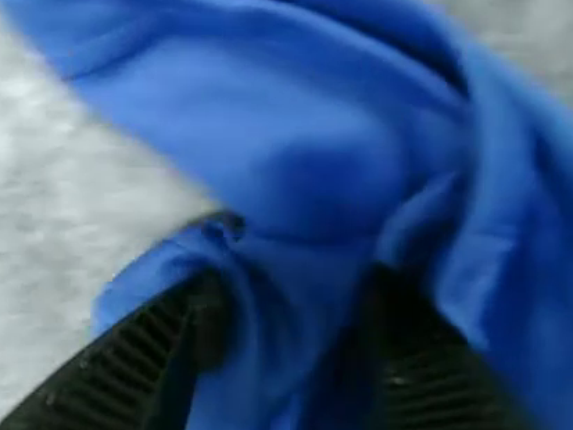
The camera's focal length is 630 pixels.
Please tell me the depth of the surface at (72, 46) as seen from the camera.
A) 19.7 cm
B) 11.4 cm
B) 11.4 cm

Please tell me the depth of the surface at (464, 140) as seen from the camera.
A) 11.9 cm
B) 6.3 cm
A) 11.9 cm

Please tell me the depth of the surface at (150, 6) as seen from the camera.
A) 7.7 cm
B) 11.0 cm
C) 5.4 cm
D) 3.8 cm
B) 11.0 cm

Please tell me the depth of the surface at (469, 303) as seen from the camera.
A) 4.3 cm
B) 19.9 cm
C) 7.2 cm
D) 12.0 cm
D) 12.0 cm

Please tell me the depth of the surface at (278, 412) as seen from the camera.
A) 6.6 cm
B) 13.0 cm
B) 13.0 cm

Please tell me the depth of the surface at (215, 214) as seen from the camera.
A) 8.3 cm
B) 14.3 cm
B) 14.3 cm

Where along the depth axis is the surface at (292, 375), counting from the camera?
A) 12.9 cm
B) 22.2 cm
A) 12.9 cm

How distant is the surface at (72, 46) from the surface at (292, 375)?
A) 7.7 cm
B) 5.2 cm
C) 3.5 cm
A) 7.7 cm

